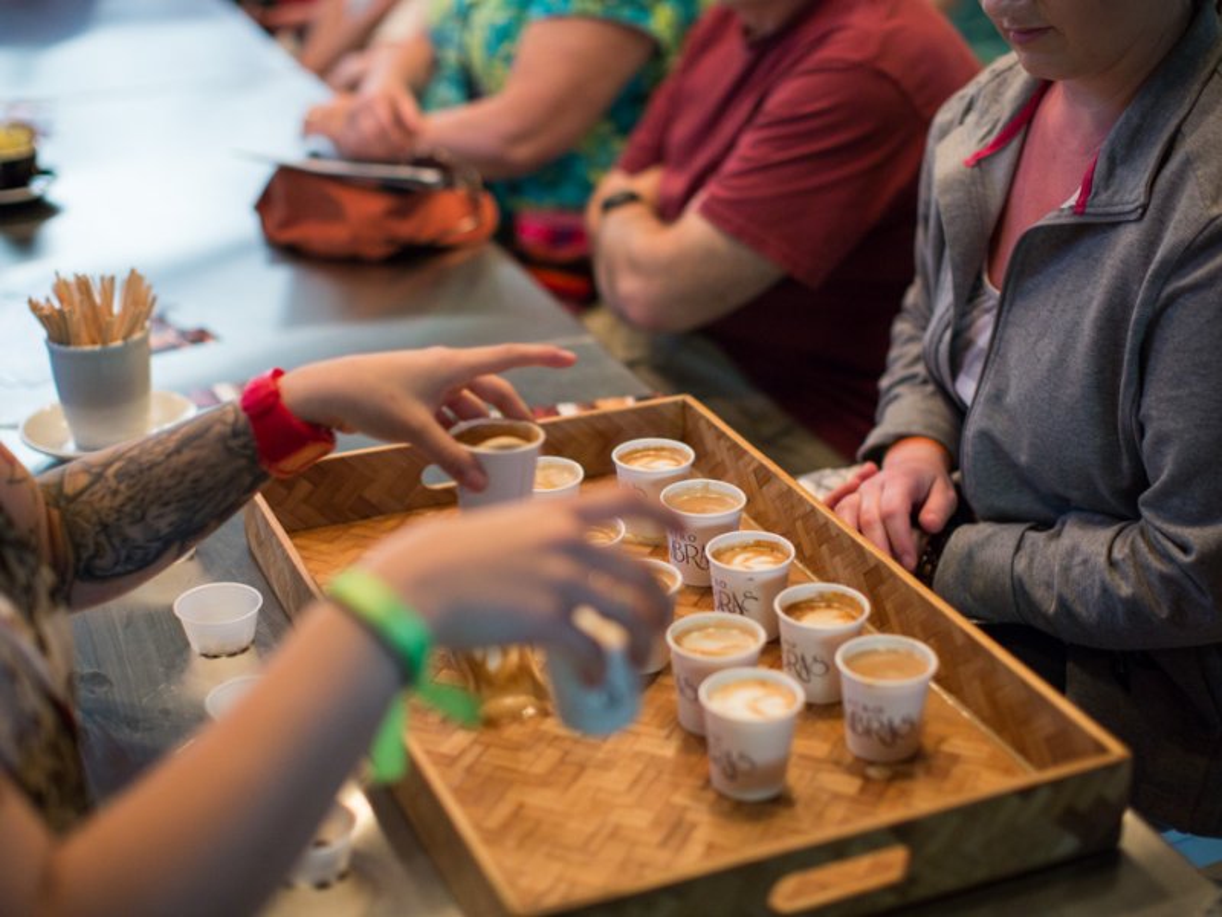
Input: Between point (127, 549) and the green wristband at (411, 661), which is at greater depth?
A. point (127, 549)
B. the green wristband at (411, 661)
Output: A. point (127, 549)
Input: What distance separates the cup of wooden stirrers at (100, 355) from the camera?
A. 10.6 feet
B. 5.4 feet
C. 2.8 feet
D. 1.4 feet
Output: B. 5.4 feet
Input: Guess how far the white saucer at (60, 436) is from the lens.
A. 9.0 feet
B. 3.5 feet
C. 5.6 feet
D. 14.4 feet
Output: C. 5.6 feet
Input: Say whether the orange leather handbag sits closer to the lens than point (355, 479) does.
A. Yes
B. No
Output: B. No
